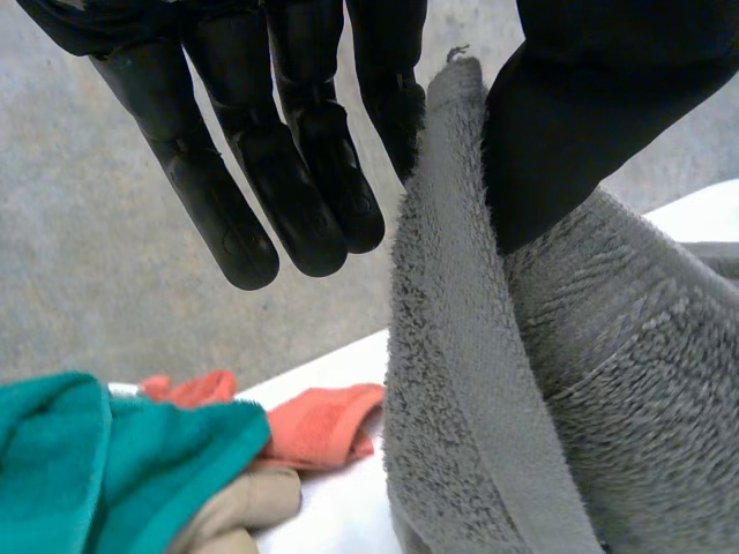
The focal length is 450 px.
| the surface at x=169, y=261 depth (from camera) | 60.9 centimeters |
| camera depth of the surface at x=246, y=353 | 64.9 centimeters |
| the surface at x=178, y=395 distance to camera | 40.2 centimeters |
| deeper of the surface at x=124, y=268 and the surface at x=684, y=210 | the surface at x=684, y=210 |
